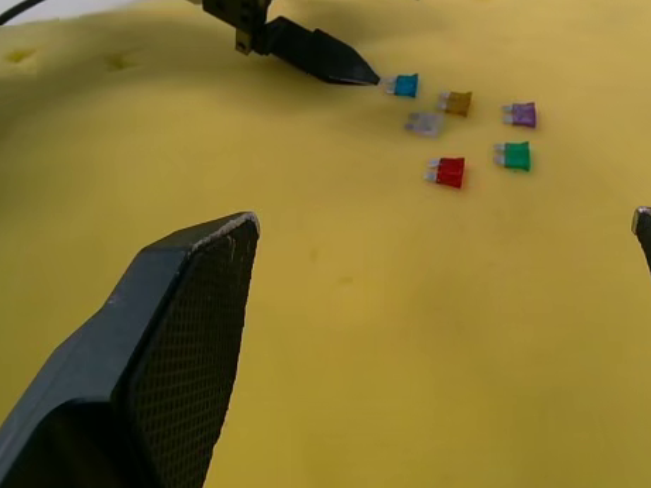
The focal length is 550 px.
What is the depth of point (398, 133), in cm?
30.0
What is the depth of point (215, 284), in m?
0.080
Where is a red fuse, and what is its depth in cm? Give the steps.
Pixel: (446, 169)
Edge pixels: (428, 173), (463, 173)
Apparent size = 463 - 428 = 35 px
Actual size ≈ 1.8 cm
Distance = focal length × actual size / apparent size = 550 × 1.8 / 35 = 28.3 cm
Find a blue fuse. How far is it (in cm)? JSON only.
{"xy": [403, 85], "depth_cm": 32.7}
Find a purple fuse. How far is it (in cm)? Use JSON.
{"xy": [518, 113], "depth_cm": 31.6}
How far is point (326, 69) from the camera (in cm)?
32.5
